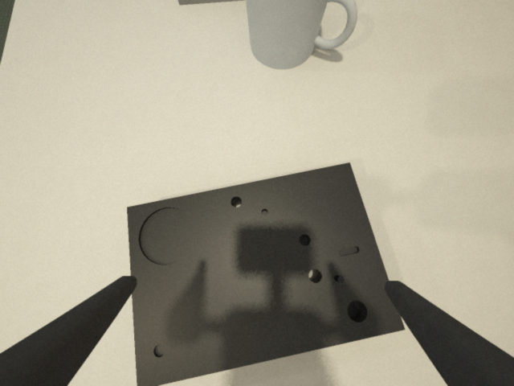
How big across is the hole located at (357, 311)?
0.016 m.

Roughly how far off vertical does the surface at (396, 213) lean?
90°.

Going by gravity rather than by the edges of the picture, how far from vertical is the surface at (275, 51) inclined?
3°.

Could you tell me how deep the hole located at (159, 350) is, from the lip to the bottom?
0.003 m.

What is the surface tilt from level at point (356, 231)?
0°.

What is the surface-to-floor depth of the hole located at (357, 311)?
0.016 m.

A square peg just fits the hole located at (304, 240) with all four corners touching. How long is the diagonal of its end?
0.010 m.

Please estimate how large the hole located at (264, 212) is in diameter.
0.006 m.

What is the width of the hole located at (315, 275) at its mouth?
0.011 m.

